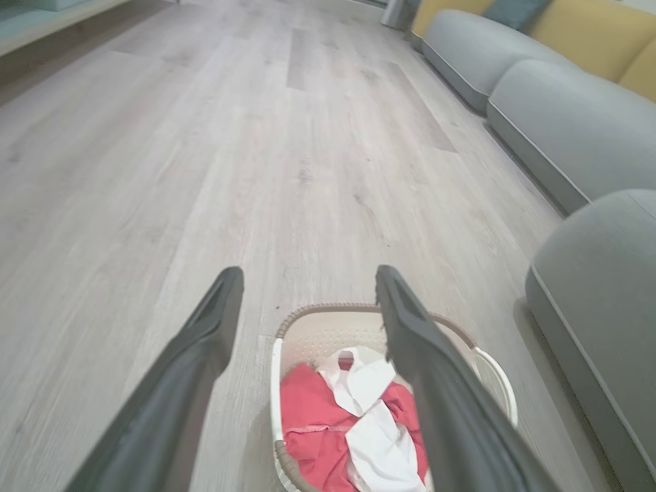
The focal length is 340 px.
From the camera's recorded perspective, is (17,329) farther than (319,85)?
No

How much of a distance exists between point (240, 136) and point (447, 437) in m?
1.135

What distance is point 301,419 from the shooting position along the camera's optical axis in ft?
1.533

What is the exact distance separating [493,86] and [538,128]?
52.4 cm

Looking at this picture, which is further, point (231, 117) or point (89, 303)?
point (231, 117)

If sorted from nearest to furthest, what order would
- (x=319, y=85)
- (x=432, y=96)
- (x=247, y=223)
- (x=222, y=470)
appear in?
1. (x=222, y=470)
2. (x=247, y=223)
3. (x=319, y=85)
4. (x=432, y=96)

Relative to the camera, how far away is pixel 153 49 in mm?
1451

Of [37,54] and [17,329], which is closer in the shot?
[17,329]

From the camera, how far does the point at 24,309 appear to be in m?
0.527

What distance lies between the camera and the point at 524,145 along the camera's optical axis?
4.629 feet

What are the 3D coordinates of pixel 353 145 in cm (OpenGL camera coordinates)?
(9.3, 37.8, -123.3)

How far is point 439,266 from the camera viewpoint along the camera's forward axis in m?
0.851

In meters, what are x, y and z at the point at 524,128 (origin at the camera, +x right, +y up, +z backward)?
(0.843, 0.508, -1.419)

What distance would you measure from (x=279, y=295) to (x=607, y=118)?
1.215m

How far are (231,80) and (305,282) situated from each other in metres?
1.117

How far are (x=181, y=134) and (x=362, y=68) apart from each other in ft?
4.683

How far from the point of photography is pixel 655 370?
47.8cm

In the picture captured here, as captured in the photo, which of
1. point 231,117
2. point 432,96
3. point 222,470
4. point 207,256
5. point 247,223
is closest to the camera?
point 222,470

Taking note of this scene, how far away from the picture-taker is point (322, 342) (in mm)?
506

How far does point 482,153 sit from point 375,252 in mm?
947

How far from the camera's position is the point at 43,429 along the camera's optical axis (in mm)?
426

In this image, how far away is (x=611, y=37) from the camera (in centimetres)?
170.8

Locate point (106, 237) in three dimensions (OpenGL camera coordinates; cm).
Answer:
(-45.8, 1.8, -66.9)
